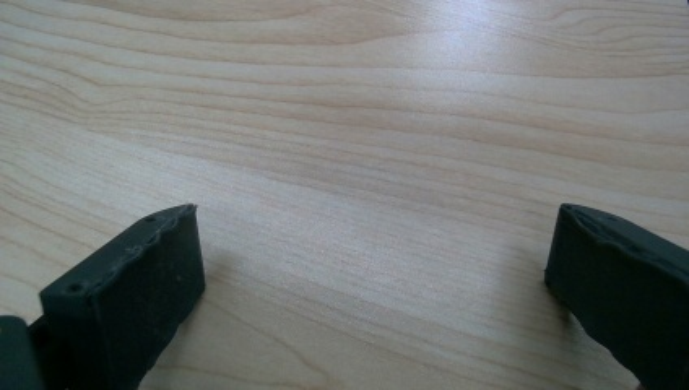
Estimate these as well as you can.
pixel (129, 31) z distance from camera	7 inches
pixel (671, 46) z distance from camera	6 inches
pixel (186, 353) z distance from camera	4 inches
pixel (376, 75) z distance from camera	6 inches
pixel (304, 26) z distance from camera	7 inches
pixel (294, 255) z distance from camera	5 inches
camera depth of pixel (688, 208)	5 inches
dist pixel (304, 26) to pixel (186, 353)	6 inches
